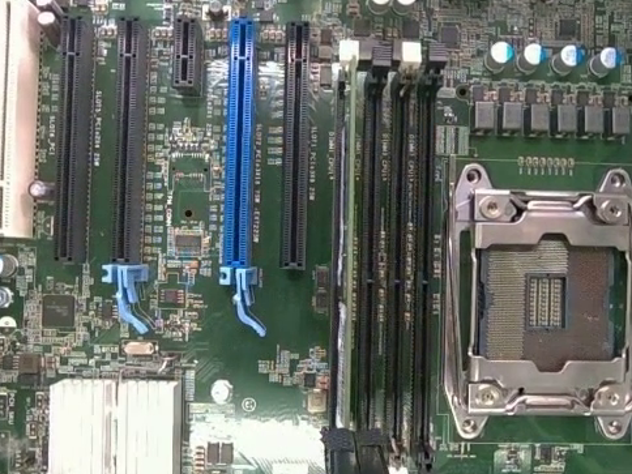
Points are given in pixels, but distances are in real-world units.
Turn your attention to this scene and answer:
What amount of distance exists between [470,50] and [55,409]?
0.667 ft

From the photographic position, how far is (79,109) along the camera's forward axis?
0.636 ft

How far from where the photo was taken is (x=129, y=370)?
7.55 inches

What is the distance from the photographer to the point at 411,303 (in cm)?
19.2

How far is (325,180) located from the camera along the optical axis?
196 mm

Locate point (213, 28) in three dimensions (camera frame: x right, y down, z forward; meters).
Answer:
(-0.039, -0.080, 0.200)

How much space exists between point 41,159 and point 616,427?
242mm

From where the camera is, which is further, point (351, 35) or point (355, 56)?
point (351, 35)

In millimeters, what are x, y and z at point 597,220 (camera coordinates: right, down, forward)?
(107, -6, 192)

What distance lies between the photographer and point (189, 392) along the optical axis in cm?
19.1

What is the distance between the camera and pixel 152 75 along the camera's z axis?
7.83 inches

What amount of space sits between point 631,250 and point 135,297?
186 millimetres

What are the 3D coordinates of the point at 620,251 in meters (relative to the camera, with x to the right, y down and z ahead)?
(0.116, 0.006, 0.192)

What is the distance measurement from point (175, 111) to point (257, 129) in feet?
0.105

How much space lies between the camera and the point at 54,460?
0.179 meters

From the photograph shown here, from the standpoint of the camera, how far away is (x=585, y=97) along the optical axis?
0.198 metres

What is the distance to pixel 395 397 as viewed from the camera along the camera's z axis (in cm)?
19.0

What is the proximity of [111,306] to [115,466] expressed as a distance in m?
0.057

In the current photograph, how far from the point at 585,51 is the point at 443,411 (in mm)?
150
